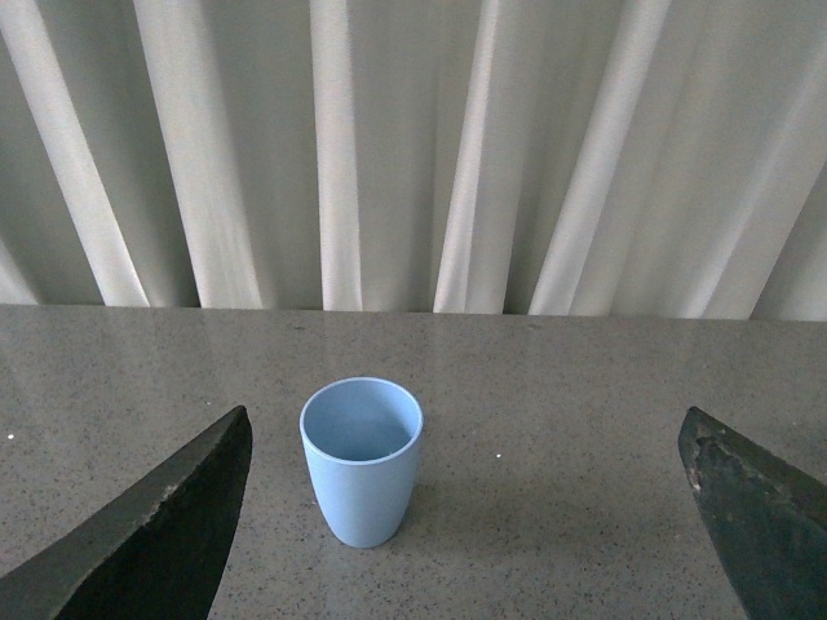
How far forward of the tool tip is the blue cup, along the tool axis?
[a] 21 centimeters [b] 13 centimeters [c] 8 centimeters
a

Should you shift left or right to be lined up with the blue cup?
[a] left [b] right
a

